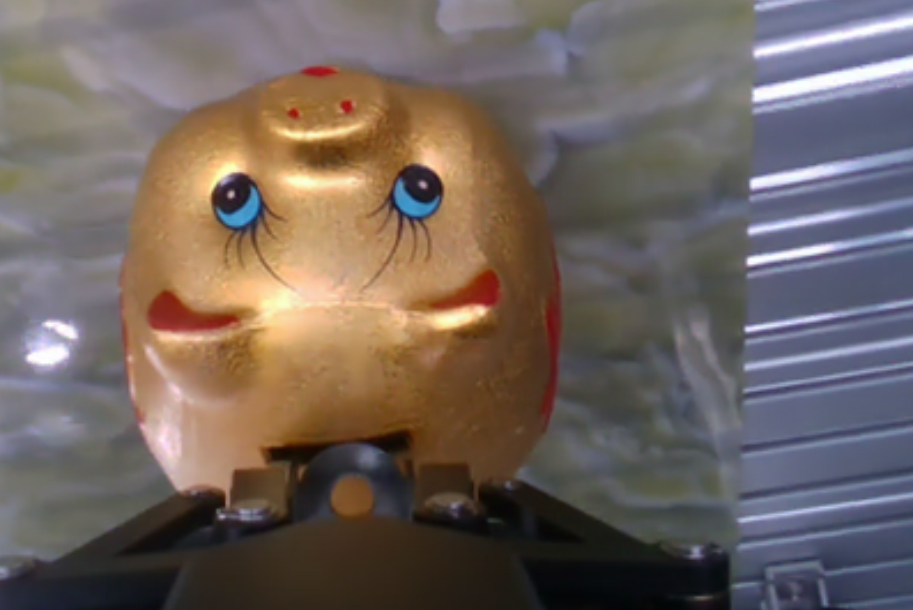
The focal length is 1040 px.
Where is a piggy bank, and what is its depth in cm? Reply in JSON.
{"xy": [341, 275], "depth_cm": 24.9}
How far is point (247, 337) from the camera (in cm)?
24.8
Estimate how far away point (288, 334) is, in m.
0.25
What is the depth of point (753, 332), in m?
0.42
